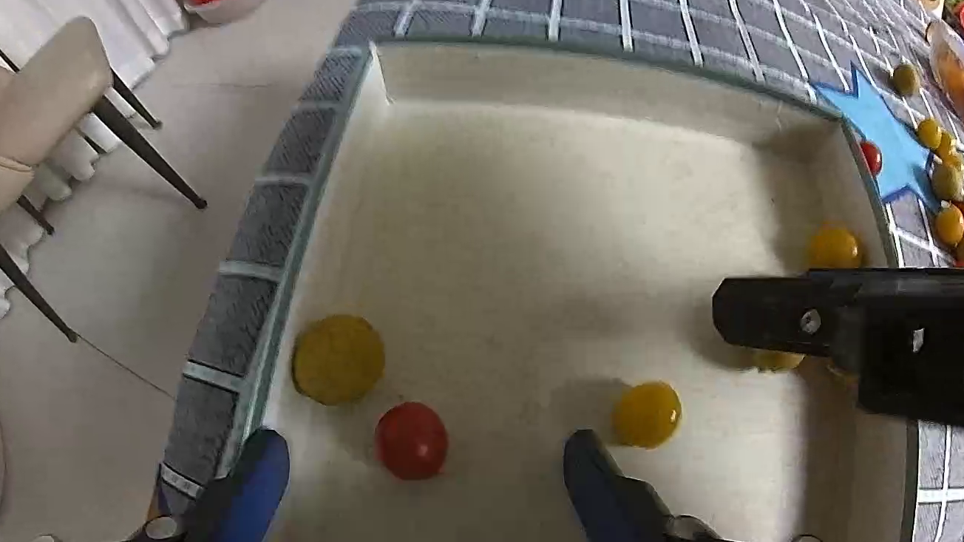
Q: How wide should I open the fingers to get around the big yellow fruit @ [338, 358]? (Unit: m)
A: 0.028m
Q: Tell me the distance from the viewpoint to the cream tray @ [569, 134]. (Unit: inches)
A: 6.7in
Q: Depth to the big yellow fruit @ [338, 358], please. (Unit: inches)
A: 5.1in
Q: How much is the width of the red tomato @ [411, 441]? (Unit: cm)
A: 2.1cm
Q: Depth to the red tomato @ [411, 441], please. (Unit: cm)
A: 12.1cm
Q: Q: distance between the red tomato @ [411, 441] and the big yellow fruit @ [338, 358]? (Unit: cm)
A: 3.1cm
